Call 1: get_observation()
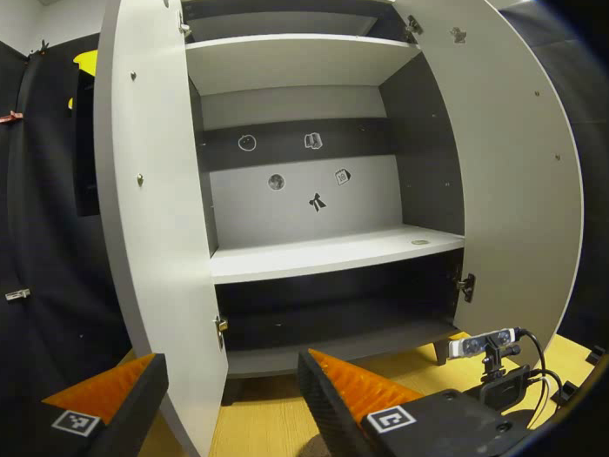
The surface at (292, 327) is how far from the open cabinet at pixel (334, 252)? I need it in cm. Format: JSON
{"estimate_cm": 22.7}
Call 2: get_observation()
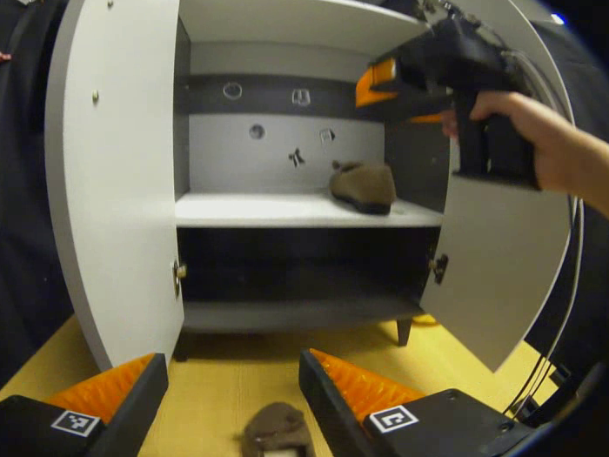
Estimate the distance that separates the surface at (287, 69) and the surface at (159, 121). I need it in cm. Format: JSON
{"estimate_cm": 44.0}
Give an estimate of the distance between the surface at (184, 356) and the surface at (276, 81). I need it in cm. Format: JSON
{"estimate_cm": 71.8}
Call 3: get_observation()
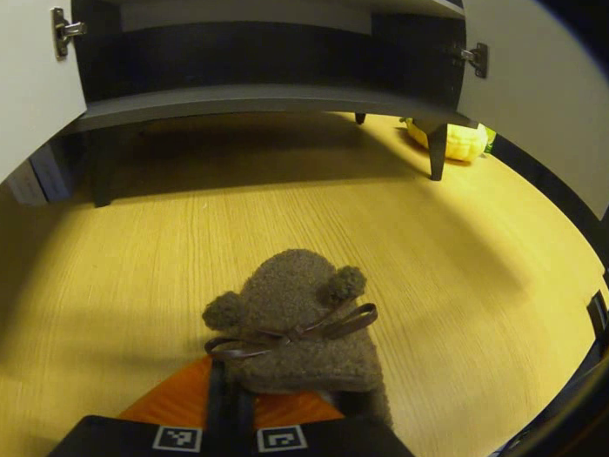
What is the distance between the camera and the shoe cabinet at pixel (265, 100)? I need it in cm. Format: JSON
{"estimate_cm": 23.3}
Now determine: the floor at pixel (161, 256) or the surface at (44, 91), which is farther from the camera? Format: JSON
{"estimate": "floor at pixel (161, 256)"}
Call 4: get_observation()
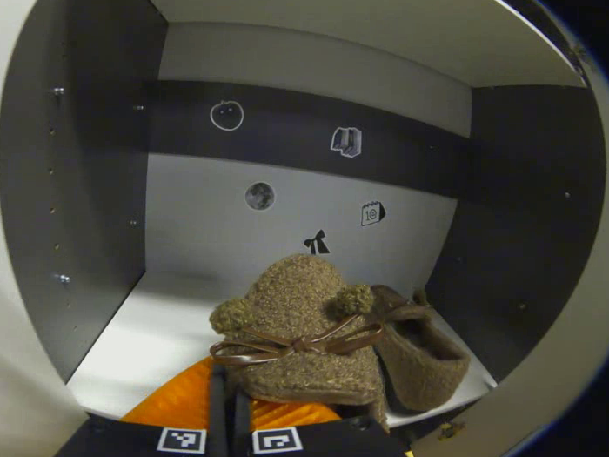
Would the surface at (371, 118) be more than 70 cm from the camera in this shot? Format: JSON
{"estimate": false}
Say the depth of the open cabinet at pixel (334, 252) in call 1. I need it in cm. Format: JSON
{"estimate_cm": 50.7}
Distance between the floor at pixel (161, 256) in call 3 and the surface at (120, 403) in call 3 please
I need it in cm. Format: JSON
{"estimate_cm": 15.4}
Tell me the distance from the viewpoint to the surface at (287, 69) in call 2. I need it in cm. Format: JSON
{"estimate_cm": 57.3}
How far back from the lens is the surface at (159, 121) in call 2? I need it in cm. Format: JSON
{"estimate_cm": 27.4}
